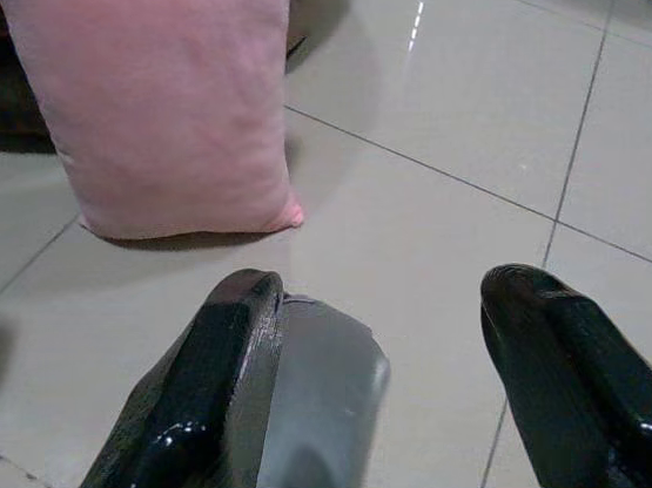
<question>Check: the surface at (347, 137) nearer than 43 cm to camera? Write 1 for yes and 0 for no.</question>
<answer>0</answer>
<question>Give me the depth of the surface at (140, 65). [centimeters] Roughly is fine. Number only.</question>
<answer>41</answer>
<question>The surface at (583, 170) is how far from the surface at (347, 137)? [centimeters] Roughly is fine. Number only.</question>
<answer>39</answer>
